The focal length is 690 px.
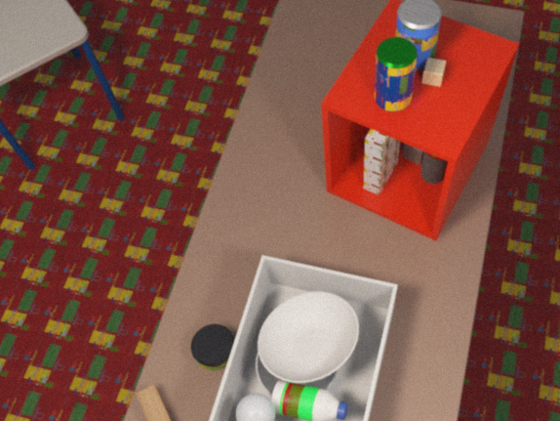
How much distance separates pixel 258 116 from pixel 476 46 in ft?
1.792

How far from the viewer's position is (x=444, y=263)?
139.8cm

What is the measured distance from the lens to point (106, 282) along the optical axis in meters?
2.414

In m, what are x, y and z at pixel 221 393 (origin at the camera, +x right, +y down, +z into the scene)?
(-0.100, 0.316, 1.194)

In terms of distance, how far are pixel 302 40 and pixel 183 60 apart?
1.248 metres

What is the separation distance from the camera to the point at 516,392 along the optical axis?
2.100 metres

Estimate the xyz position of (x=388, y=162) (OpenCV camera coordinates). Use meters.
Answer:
(0.224, -0.099, 1.423)

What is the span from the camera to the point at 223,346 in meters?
1.320

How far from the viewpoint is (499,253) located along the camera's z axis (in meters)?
2.331

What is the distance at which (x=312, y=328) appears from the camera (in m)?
1.296

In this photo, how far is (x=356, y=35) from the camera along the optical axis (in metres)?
1.709

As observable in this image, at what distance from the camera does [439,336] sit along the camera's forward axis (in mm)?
1324

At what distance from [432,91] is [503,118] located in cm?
40.4
